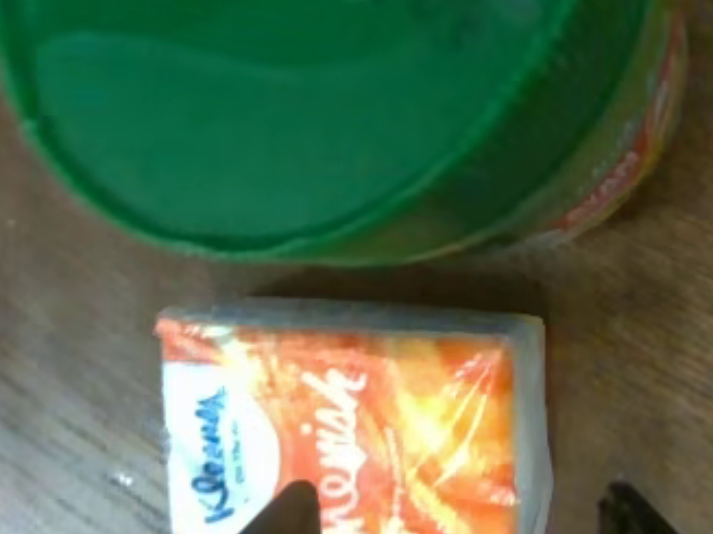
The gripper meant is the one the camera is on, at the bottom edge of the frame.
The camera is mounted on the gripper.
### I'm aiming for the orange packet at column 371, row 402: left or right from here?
left

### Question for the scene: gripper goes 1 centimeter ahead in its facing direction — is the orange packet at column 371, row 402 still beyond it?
yep

